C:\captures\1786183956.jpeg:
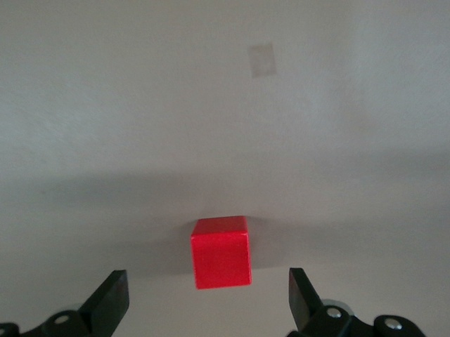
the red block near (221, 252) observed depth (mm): 229
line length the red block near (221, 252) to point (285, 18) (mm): 221
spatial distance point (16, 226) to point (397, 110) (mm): 398
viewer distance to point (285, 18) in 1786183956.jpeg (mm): 253
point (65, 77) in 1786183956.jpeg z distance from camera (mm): 259
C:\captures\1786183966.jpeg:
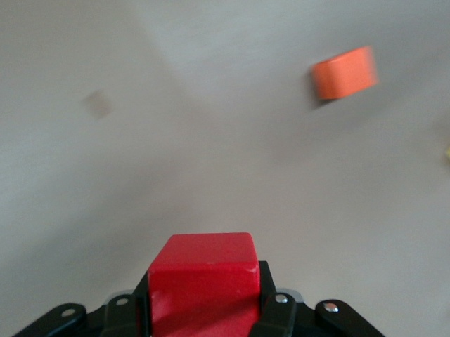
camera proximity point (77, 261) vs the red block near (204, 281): red block near (204, 281)
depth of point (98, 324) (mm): 108
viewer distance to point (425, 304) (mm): 528
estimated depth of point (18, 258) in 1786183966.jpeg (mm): 357
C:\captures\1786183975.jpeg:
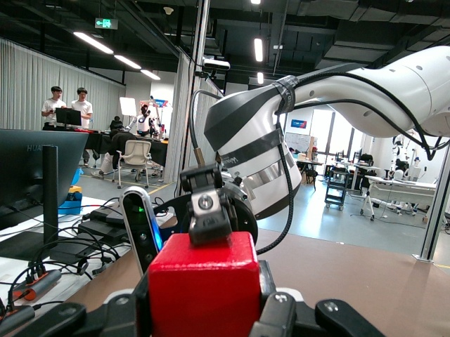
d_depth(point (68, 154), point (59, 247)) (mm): 146
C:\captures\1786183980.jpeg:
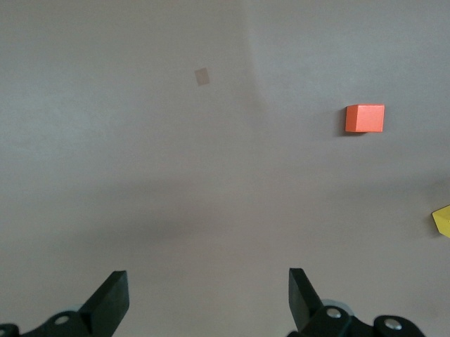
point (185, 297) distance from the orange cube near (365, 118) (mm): 519
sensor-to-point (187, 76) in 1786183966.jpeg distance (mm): 346
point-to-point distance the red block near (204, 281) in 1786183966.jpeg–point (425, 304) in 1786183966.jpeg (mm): 610
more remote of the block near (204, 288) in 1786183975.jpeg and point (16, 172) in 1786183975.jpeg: point (16, 172) in 1786183975.jpeg
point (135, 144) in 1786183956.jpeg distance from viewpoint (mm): 267
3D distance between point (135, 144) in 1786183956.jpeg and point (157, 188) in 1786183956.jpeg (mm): 48
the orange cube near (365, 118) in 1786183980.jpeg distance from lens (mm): 486
